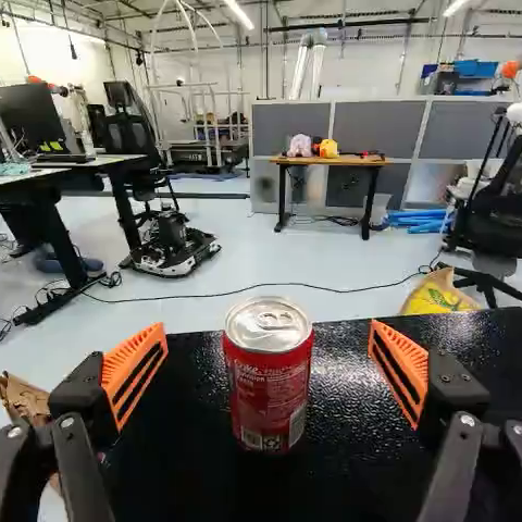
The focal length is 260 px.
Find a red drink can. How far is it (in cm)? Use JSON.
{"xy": [270, 382], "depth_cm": 15.2}
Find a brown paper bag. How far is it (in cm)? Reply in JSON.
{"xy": [23, 399], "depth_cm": 78.1}
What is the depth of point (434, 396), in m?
0.114
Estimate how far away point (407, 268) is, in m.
2.056
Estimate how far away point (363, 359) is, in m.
0.270
